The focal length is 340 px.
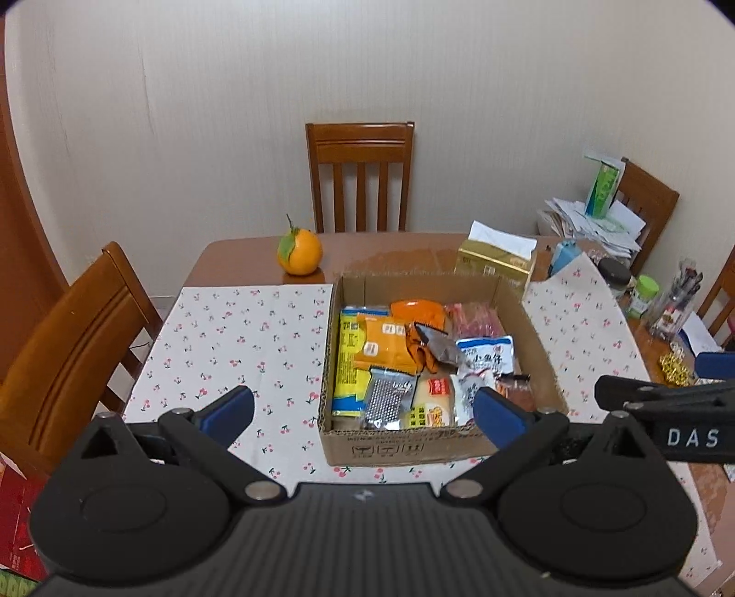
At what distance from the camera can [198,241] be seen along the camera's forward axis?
4.631 ft

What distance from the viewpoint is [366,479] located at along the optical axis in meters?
0.33

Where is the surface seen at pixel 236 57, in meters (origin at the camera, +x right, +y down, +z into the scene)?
(-0.455, -0.902, 0.922)

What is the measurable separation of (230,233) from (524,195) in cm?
129.6

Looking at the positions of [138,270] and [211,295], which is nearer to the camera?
[211,295]

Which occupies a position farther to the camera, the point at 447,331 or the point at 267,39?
the point at 267,39

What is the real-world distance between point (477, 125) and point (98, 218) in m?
1.78

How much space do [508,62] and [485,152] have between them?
0.40 metres

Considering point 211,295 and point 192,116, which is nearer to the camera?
point 211,295

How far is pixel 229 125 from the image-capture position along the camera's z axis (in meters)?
1.09

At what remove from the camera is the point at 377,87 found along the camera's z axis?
1038 mm

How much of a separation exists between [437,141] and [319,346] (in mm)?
1042

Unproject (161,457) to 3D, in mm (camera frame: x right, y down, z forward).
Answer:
(-59, 44, 81)

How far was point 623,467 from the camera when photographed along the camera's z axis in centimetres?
5.5

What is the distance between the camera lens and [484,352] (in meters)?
0.42

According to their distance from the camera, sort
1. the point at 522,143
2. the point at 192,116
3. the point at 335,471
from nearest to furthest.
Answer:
the point at 335,471, the point at 192,116, the point at 522,143

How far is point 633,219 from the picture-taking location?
106.4cm

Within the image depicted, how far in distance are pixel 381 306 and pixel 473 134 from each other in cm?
100.8

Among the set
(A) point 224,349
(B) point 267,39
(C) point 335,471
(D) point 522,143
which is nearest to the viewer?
(C) point 335,471

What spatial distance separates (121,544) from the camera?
0.118 feet

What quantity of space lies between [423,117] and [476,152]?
0.844 feet

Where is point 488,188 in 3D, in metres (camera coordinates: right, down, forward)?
(0.519, -0.499, 1.300)

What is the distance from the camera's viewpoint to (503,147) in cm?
118.0
